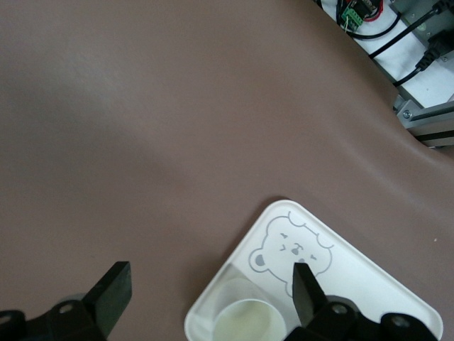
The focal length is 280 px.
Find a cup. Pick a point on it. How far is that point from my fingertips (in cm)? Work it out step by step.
Where the fingertips would meet: at (212, 277), depth ≈ 16.4 cm
Cup: at (246, 316), depth ≈ 35.0 cm
Forward = object depth - fingertip depth = 35.0 - 16.4 = 18.6 cm
Right of the fingertips ≈ 3.2 cm
Down from the fingertips ≈ 12.0 cm
Straight-line distance = √(forward² + right² + down²) = √(18.6² + 3.2² + 12.0²) = 22.4 cm
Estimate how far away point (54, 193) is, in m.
0.331
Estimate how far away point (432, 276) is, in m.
0.386
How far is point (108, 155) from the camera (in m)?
0.338
